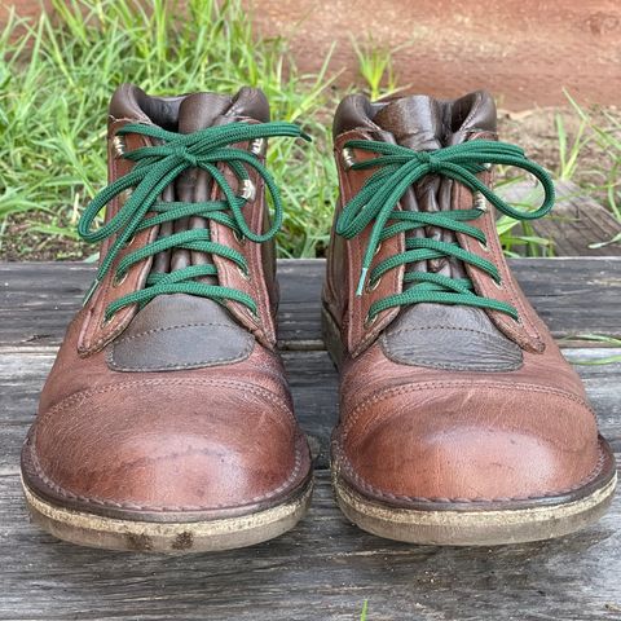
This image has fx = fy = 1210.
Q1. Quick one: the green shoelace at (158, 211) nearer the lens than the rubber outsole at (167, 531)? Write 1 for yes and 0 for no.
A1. 0

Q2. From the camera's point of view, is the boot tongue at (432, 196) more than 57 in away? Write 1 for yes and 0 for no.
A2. 0

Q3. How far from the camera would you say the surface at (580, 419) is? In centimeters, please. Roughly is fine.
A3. Its depth is about 51 cm.

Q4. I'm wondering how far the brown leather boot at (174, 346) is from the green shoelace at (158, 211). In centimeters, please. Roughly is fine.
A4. Somewhere around 8 cm.

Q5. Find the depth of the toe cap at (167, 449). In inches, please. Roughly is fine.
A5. About 19 in.

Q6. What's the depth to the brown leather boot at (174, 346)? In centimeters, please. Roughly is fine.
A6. I'd estimate 54 cm.

